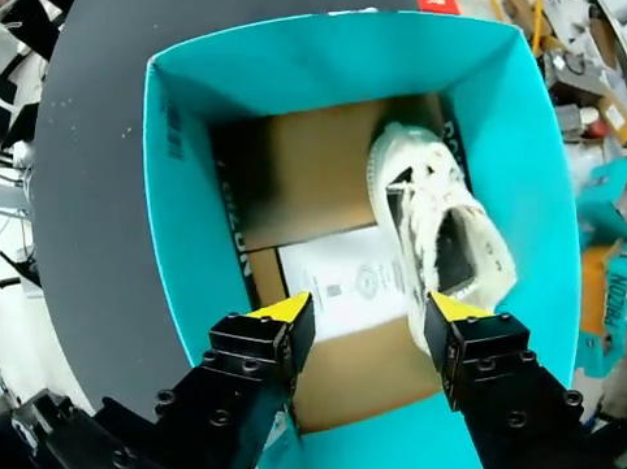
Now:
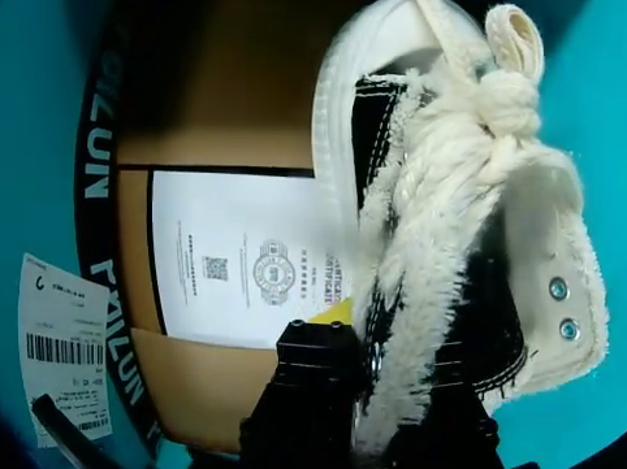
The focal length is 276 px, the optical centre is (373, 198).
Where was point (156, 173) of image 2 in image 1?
[281, 249]
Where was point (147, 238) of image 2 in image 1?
[283, 288]
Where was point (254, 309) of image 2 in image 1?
[360, 305]
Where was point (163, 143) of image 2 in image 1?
[279, 230]
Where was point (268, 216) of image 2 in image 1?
[357, 252]
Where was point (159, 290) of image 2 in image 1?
hidden
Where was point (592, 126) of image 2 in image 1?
[504, 166]
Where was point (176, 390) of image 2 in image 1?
[313, 385]
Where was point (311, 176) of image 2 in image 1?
[375, 224]
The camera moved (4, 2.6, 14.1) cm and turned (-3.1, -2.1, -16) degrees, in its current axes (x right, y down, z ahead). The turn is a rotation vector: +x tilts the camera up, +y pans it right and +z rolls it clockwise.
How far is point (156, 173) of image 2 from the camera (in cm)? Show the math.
Match in image 1: (281, 249)
Lens distortion: too large to triangulate
Estimated depth ≈ 13.0 cm
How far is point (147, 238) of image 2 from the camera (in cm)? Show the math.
Match in image 1: (283, 288)
Lens distortion: too large to triangulate
Estimated depth ≈ 13.1 cm
